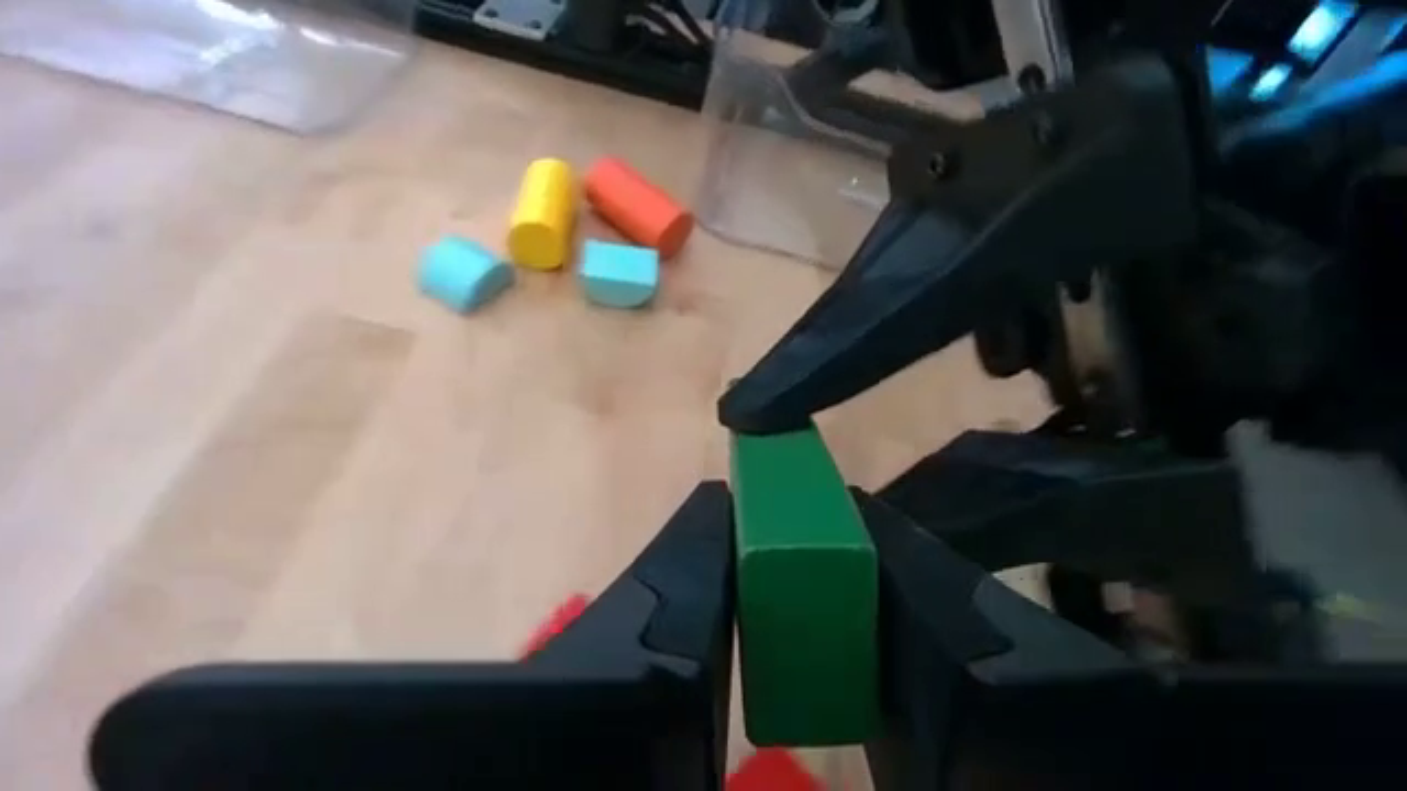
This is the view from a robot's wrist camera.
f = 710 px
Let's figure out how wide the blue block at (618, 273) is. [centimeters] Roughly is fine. Maybe 4 centimeters.
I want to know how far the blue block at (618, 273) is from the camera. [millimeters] About 348 millimeters from the camera.
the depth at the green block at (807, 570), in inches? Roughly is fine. Somewhere near 3 inches.
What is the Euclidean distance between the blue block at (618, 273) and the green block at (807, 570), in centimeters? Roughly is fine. That's roughly 29 centimeters.
